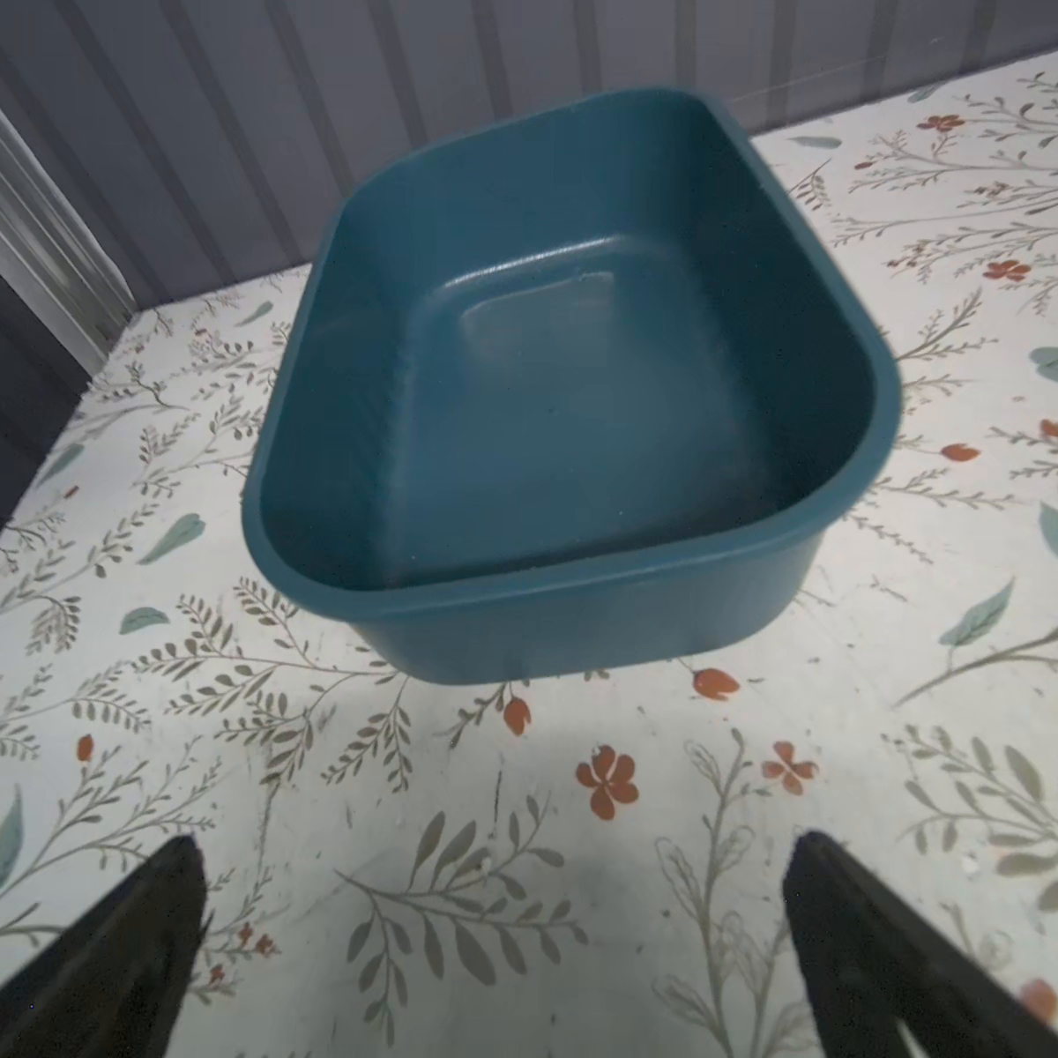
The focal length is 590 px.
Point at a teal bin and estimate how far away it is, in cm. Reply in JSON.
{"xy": [584, 416], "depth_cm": 23.5}
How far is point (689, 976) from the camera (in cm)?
13.1
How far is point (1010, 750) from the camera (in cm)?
14.1
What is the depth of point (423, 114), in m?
0.378
